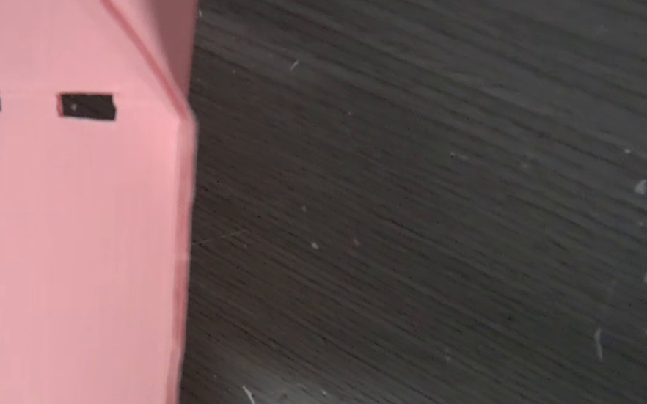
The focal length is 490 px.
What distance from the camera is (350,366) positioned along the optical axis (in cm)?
15.7

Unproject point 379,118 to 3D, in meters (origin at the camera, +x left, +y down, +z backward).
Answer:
(-0.014, -0.022, -0.159)

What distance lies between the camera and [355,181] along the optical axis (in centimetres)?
15.8

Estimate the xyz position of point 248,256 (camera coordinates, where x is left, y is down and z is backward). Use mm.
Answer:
(24, 16, -156)

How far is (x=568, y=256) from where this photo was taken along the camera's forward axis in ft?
0.525

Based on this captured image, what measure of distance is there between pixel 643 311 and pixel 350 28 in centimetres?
10.5

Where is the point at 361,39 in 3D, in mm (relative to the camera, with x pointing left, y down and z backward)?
(-8, -43, -159)

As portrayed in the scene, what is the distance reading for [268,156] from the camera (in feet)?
0.516

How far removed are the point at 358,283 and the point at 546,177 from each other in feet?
0.179

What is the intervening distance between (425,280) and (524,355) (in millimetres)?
32

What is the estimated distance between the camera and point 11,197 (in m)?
0.111

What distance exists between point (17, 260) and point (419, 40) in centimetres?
12.6

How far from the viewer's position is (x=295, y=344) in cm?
15.6

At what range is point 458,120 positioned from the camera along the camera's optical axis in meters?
0.160

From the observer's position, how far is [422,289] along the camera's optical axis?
0.519ft

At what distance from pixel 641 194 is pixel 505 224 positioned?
0.101 feet

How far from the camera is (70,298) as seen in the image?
0.102m

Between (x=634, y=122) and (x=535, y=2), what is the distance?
38 millimetres
